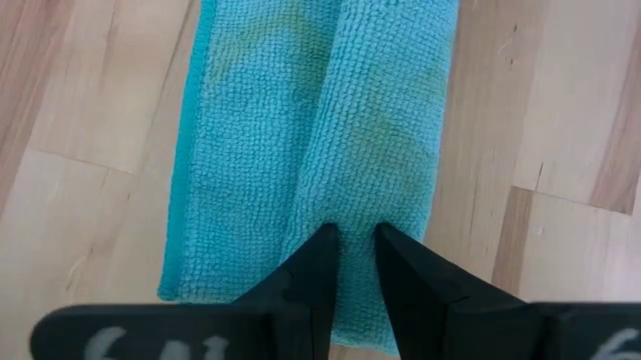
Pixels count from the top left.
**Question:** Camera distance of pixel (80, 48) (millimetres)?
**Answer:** About 120 mm.

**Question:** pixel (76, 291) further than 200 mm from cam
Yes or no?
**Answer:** No

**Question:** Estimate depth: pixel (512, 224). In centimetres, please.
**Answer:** It's 11.7 cm away.

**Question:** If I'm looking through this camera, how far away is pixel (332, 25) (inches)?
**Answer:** It's 4.2 in away.

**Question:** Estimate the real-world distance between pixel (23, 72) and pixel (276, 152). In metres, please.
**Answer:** About 0.105 m apart.

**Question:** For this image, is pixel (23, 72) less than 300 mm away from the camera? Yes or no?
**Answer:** Yes

